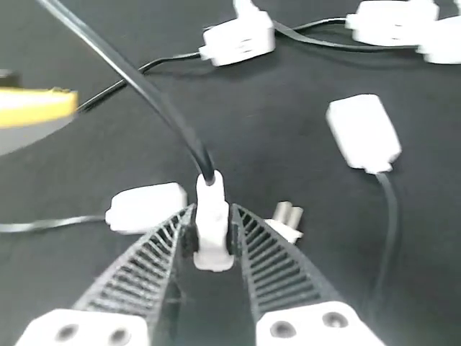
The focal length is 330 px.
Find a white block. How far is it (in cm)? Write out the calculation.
Pixel: (363, 132)
Edge pixels: (348, 97), (382, 172)
Apparent size = √((382 - 348)² + (172 - 97)²) = 82 px
Real size ≈ 6.1 cm
Distance from the camera = focal length · real size / apparent size = 330 · 6.1 / 82 = 24.5 cm
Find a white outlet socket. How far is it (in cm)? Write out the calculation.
Pixel: (143, 207)
Edge pixels: (104, 216), (187, 201)
Apparent size = √((187 - 104)² + (216 - 201)²) = 84 px
Real size ≈ 6.4 cm
Distance from the camera = focal length · real size / apparent size = 330 · 6.4 / 84 = 25.1 cm
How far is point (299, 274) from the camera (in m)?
0.091
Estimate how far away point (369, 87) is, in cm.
25.8
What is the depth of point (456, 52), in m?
0.246
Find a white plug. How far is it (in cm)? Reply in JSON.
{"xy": [212, 223], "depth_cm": 12.6}
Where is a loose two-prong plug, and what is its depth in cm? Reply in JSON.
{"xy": [288, 220], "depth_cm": 22.4}
